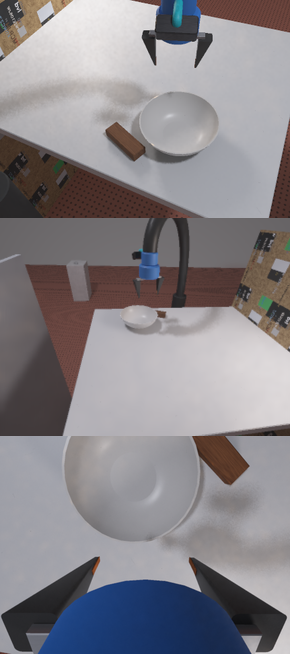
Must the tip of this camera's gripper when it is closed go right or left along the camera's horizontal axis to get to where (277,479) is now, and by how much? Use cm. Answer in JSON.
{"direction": "right", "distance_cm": 21.6}

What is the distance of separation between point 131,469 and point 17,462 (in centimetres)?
17.2

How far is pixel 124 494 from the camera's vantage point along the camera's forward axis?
282mm

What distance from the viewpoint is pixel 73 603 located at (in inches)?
2.35

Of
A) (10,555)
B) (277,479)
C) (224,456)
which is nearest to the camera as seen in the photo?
(224,456)

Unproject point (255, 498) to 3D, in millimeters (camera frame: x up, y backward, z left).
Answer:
(80, -293, -188)

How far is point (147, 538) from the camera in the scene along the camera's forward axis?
10.40 inches

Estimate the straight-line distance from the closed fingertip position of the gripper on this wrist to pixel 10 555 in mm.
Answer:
311

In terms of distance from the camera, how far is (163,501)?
0.916ft

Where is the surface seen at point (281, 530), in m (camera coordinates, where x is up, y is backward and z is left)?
(0.027, -0.319, -0.251)

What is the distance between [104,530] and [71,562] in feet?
0.415

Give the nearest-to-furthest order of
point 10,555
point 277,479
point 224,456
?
point 224,456 → point 277,479 → point 10,555

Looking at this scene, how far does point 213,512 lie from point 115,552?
0.192 metres

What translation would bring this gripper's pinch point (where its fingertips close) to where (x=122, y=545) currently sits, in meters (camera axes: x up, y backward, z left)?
(0.012, -0.173, 0.043)

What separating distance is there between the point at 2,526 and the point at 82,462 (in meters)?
0.194

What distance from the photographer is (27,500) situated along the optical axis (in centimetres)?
28.7

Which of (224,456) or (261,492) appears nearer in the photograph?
(224,456)

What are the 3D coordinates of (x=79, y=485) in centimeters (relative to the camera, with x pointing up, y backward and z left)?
(8.5, -24.7, 9.4)

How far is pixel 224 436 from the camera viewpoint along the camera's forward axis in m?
0.234

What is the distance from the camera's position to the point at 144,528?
279mm

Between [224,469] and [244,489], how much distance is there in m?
0.064

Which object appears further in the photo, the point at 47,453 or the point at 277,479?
the point at 277,479

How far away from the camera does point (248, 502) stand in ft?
0.973

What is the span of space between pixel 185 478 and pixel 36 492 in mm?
238

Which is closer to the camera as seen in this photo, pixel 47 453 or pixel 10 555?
pixel 47 453

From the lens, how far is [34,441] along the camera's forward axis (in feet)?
0.827
